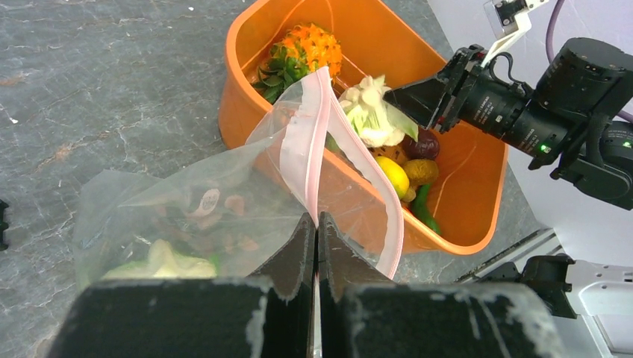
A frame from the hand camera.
If you measured straight from the pink zipper at (318, 123) to the point at (49, 277) with a ruler, what would you get?
a. 0.167 m b. 0.238 m c. 0.340 m
c
If you measured straight from the point at (417, 111) to the point at (107, 81) with a ruler, what would you get?
a. 0.823 m b. 0.393 m
b
If you measured straight from the point at (541, 118) to the point at (22, 311) with a ruler, what would you get?
a. 0.542 m b. 0.817 m
a
